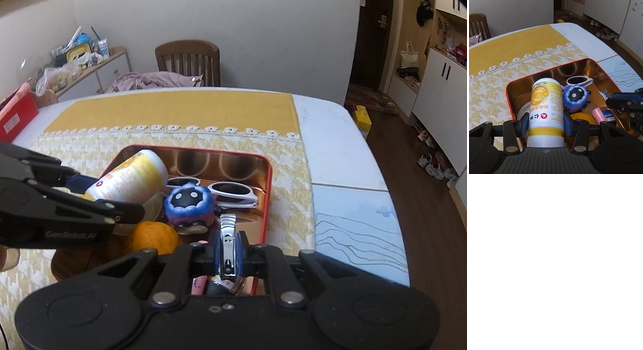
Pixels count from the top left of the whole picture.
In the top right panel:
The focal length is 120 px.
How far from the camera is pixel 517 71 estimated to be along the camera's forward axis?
0.285 metres

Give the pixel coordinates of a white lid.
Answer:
(522, 112)

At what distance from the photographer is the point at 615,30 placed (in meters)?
1.685

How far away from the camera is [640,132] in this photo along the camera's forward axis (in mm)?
94

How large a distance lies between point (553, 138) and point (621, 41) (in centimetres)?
211.1

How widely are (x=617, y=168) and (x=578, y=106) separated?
0.144 meters

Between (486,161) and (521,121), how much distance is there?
0.221 ft

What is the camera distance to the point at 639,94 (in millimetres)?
140

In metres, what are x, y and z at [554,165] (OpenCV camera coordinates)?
(0.000, 0.038, 0.048)

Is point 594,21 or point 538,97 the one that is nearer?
point 538,97

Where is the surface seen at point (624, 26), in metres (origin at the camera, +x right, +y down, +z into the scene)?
(1.139, -0.971, 1.475)

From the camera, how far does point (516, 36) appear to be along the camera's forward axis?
0.383m

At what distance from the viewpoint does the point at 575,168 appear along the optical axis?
0.150ft

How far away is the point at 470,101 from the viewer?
22.5 cm

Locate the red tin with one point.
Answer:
(510, 92)

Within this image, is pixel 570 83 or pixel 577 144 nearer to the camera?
pixel 577 144

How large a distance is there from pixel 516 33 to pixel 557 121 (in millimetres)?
399

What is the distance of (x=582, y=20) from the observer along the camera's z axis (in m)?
2.268

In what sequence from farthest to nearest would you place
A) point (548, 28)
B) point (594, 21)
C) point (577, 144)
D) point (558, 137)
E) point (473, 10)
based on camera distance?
point (594, 21)
point (473, 10)
point (548, 28)
point (558, 137)
point (577, 144)
